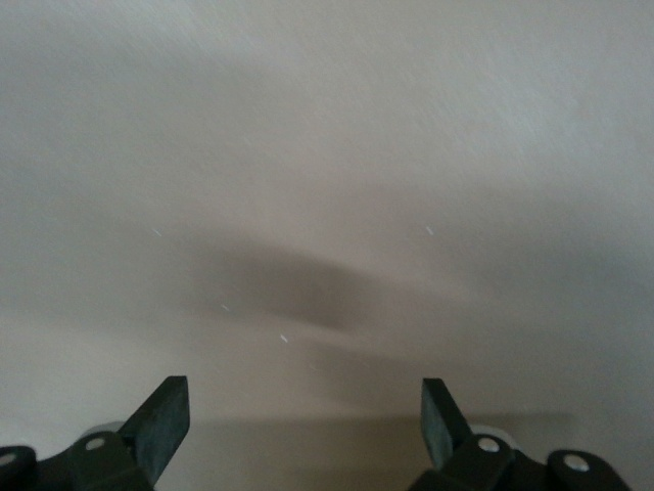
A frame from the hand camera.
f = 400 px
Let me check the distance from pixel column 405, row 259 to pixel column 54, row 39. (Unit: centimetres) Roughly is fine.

That's roughly 18 centimetres.

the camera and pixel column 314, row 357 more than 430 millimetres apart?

no

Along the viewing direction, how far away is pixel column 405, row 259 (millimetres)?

Pixel column 405, row 259 sits about 198 millimetres away.

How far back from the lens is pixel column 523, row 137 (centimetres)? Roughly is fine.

Close to 18 centimetres.

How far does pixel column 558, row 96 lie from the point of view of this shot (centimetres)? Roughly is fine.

It's 17 centimetres away.

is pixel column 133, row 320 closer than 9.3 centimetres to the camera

no

